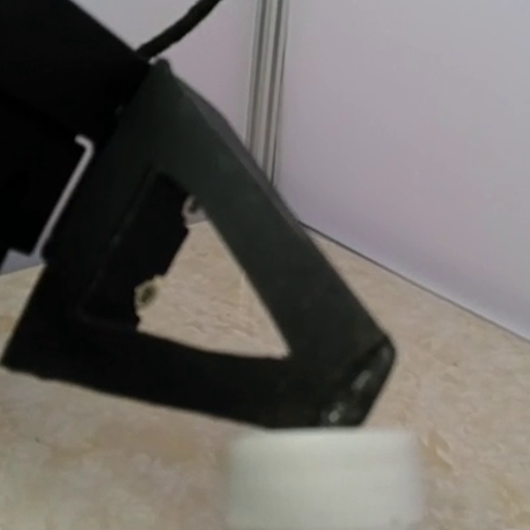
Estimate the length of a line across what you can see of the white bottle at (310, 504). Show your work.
Actual span: about 2.4 cm
Endpoints: (226, 504), (423, 504)
Span in the image = 423 - 226 = 197 px
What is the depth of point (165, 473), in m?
0.473
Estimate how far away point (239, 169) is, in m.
0.115
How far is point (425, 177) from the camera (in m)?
0.786
